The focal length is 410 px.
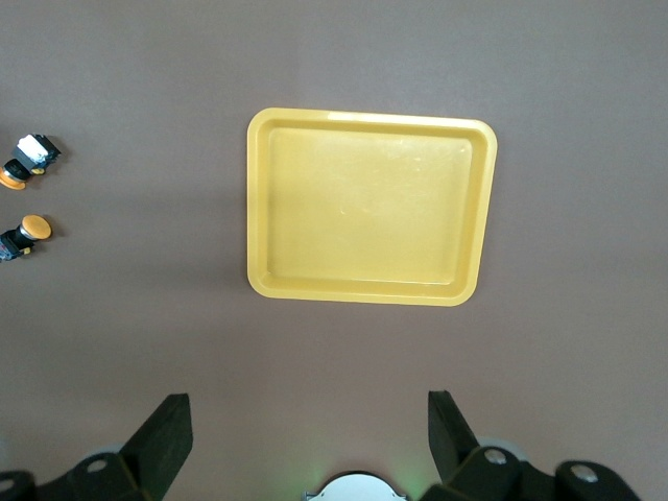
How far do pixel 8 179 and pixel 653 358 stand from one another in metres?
1.002

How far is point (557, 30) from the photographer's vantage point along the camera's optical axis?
1.712 ft

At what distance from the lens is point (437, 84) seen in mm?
540

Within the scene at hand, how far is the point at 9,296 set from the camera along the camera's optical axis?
2.037ft

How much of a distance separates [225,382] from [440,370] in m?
0.351

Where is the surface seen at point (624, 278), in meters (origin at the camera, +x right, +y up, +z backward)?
(0.440, -0.040, -0.611)

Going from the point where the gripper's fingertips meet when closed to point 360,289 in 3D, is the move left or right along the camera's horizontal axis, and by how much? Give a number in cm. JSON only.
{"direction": "right", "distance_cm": 4.7}

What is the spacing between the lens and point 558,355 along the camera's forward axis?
0.646 meters

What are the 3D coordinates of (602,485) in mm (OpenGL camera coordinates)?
(60, -53, -90)

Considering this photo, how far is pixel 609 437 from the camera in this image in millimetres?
687

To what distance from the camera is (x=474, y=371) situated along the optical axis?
65.3cm

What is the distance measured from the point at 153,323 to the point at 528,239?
0.587 m

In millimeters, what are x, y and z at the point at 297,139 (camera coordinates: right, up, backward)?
(-53, 156, -559)

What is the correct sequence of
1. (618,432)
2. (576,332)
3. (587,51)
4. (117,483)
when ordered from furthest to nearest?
1. (618,432)
2. (576,332)
3. (587,51)
4. (117,483)

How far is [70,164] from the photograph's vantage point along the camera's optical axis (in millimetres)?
568

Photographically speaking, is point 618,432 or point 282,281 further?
point 618,432

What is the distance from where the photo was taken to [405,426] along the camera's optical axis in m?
0.681

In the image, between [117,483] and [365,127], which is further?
[365,127]

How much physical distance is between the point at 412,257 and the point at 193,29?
43.1cm

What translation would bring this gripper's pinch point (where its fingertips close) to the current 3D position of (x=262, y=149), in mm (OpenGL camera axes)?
(-90, 199, -386)

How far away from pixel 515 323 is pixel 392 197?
279mm

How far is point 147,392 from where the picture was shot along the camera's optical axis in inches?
26.21

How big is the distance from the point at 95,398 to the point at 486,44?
805 mm

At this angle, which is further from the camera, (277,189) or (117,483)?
(277,189)

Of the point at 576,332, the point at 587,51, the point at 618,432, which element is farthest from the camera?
the point at 618,432

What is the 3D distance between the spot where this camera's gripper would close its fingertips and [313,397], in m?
0.535

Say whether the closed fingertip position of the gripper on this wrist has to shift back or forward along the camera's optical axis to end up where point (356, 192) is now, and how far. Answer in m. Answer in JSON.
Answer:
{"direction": "forward", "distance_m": 0.415}
